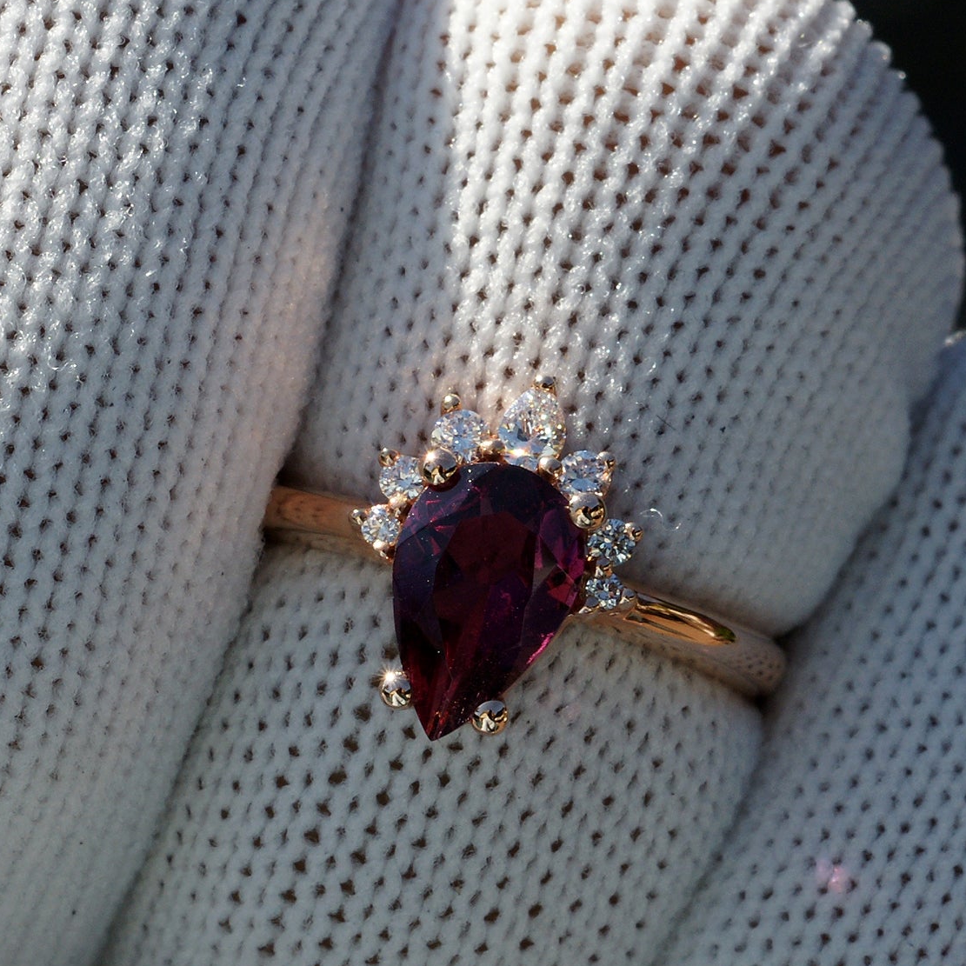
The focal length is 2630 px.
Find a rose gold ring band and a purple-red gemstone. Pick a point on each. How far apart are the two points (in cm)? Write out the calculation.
Rose gold ring band: at (633, 620), depth ≈ 8.6 cm
Purple-red gemstone: at (482, 587), depth ≈ 8.3 cm
Offset across the image ≈ 0.5 cm
Depth offset = 8.6 − 8.3 = 0.3 cm
Distance = √(offset across the image² + depth offset²) = √(0.5² + 0.3²) = 0.6 cm
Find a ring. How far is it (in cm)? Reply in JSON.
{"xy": [502, 566], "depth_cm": 8.3}
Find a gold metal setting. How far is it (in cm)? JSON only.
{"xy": [586, 514], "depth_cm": 8.4}
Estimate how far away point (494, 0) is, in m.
0.087
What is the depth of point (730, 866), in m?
0.090
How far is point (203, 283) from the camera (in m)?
0.084
